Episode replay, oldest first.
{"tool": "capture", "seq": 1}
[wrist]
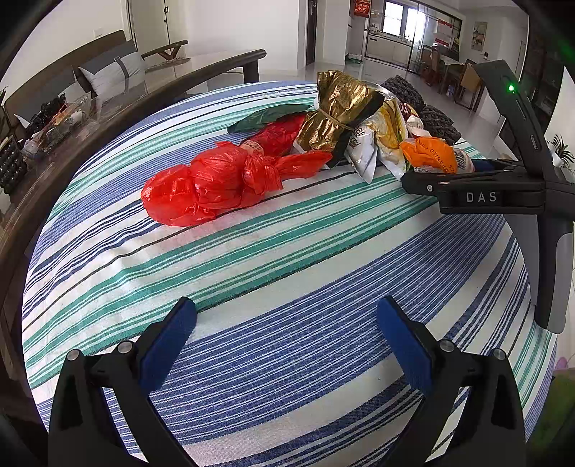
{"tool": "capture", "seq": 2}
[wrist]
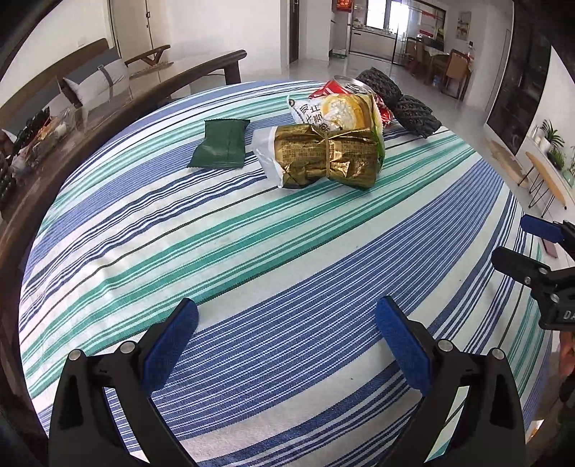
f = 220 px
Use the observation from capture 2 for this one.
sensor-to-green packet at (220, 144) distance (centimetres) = 19.3
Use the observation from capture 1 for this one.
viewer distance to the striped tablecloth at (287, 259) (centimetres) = 13.2
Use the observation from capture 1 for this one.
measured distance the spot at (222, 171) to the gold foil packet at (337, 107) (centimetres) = 9.5
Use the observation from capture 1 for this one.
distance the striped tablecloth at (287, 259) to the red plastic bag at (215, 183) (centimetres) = 6.1
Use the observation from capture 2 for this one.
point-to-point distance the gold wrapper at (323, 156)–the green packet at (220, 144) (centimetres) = 10.9
